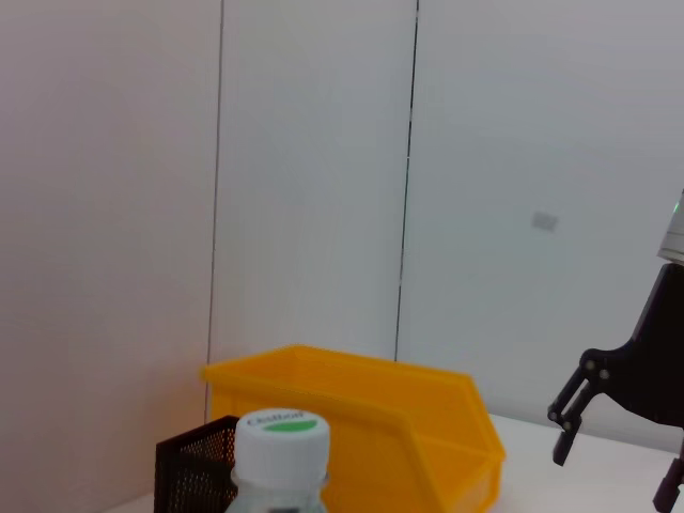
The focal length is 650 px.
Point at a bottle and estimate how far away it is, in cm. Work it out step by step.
Pixel: (281, 444)
Edges: (236, 459), (327, 464)
Apparent span = √((327 - 236)² + (464 - 459)²) = 91 px
Physical span ≈ 3.0 cm
Depth = focal length · physical span / apparent span = 650 · 3.0 / 91 = 21.4 cm
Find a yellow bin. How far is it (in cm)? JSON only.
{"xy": [417, 449], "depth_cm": 43.7}
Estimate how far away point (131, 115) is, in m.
0.525
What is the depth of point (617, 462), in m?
0.709
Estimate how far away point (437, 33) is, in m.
0.924
